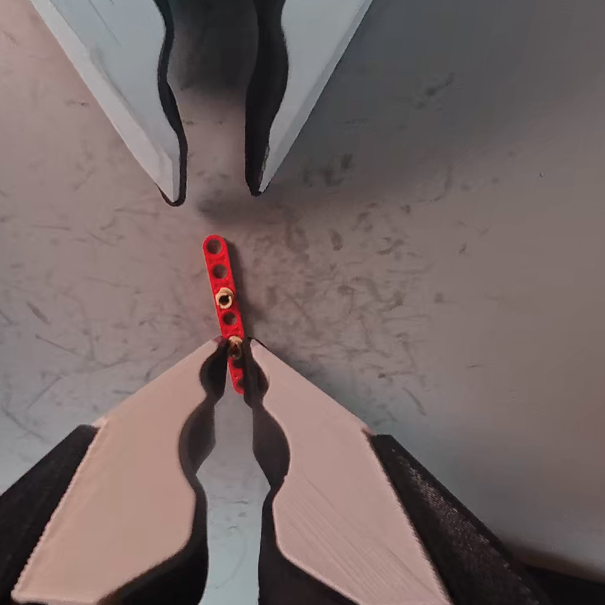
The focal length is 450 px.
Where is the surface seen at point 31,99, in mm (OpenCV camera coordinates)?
(-81, -58, 137)

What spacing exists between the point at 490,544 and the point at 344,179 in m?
0.114

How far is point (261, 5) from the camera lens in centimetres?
10.6

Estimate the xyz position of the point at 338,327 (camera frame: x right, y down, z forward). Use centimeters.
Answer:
(1.1, 1.1, 16.3)

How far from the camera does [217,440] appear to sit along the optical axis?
164 millimetres

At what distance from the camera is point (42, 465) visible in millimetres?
76

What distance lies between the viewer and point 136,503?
0.070 metres

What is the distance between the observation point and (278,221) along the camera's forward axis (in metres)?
0.154

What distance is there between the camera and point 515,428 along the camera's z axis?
0.179 metres

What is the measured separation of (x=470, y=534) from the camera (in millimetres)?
73

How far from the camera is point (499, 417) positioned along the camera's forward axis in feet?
0.583

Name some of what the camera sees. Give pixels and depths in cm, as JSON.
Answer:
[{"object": "thin red beam", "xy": [225, 296], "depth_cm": 15.0}]
